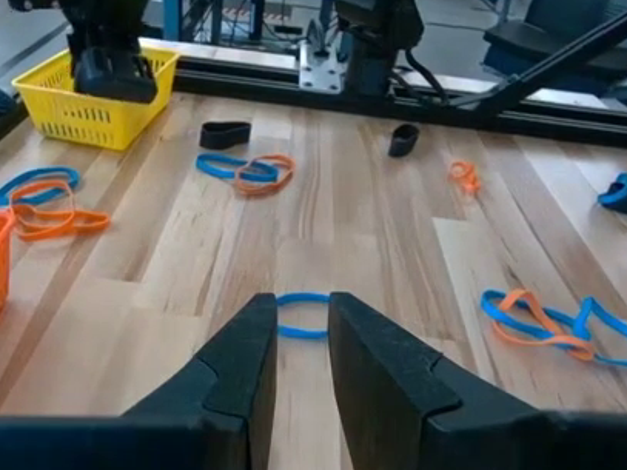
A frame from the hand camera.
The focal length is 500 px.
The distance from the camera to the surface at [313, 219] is 423 millimeters.
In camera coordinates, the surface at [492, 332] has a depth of 350 millimeters.
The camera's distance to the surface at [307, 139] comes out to 537 millimeters.
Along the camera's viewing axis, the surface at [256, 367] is 70 millimeters out.
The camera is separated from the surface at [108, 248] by 352 millimeters.
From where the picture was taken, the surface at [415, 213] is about 452 millimeters away.
